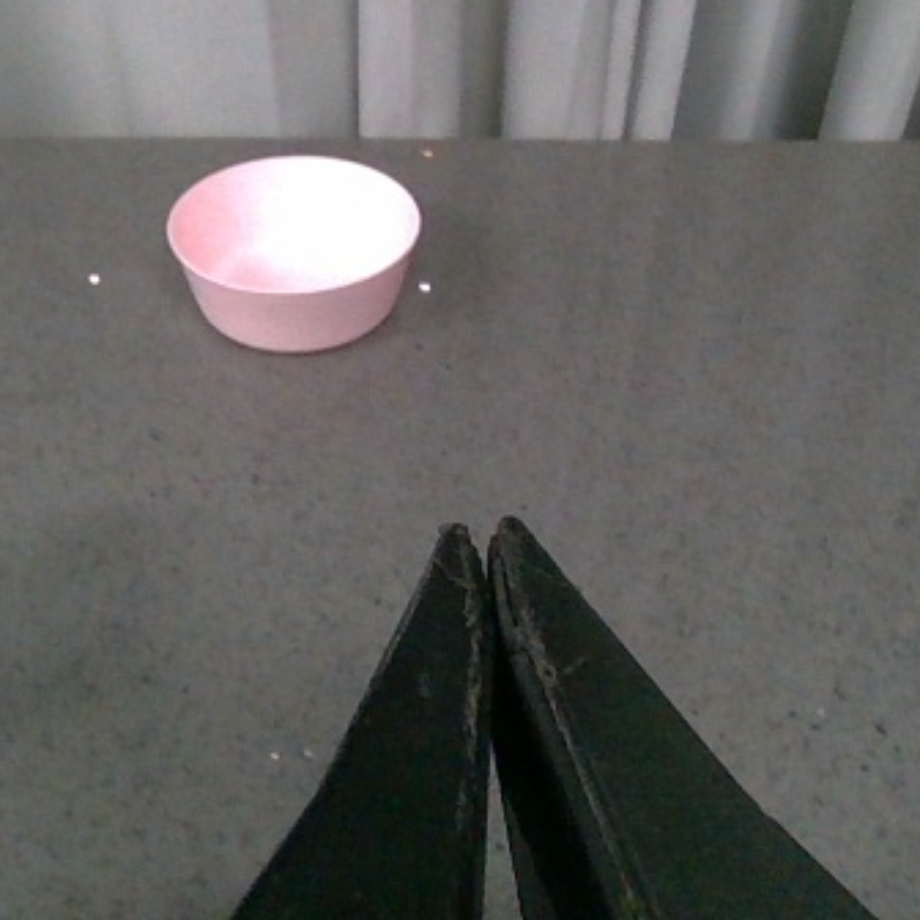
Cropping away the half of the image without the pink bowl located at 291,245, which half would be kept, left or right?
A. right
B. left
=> B
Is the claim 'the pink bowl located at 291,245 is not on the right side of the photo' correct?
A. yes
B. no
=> A
